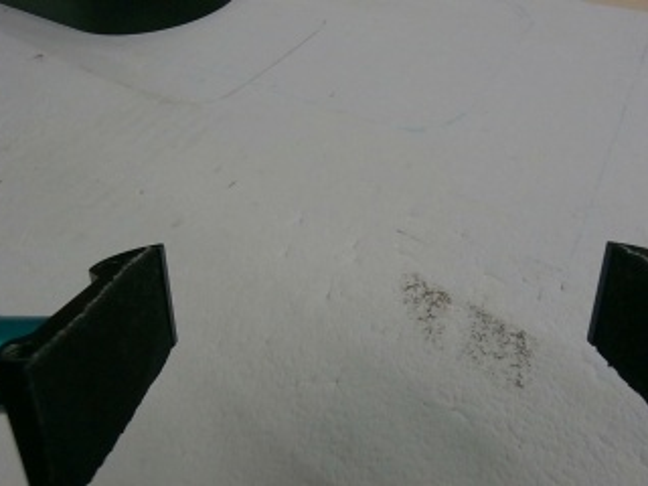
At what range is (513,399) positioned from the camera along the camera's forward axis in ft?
0.453

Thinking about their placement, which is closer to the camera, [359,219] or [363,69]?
[359,219]

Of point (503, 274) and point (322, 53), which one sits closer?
point (503, 274)

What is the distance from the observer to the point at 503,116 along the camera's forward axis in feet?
0.766

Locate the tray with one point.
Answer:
(118, 11)

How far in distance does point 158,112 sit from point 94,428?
0.227 meters

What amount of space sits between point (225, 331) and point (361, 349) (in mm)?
50

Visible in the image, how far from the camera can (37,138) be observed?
250 millimetres

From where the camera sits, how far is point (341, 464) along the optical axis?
0.428 feet

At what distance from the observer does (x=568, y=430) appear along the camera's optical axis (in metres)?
0.131

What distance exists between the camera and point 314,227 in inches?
7.51

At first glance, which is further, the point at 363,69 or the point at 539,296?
the point at 363,69

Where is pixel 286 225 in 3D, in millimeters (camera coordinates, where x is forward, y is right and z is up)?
(193, -16, 7)

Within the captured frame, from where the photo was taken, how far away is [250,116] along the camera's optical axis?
0.815 ft

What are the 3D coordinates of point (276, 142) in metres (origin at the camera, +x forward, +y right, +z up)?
(0.231, -0.025, 0.052)

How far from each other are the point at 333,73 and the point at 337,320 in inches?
6.85

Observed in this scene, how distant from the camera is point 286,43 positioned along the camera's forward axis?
0.304 meters

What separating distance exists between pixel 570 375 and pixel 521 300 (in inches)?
1.19
